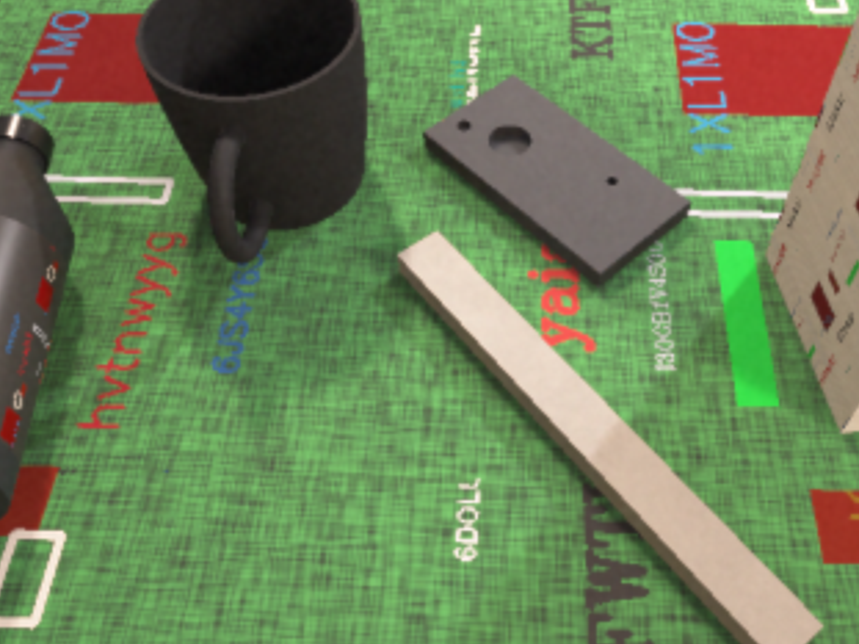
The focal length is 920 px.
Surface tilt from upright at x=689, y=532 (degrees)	90
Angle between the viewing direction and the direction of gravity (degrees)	34
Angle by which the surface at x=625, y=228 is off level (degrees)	1
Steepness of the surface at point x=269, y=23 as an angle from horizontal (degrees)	86
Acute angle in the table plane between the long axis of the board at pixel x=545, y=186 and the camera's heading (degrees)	36
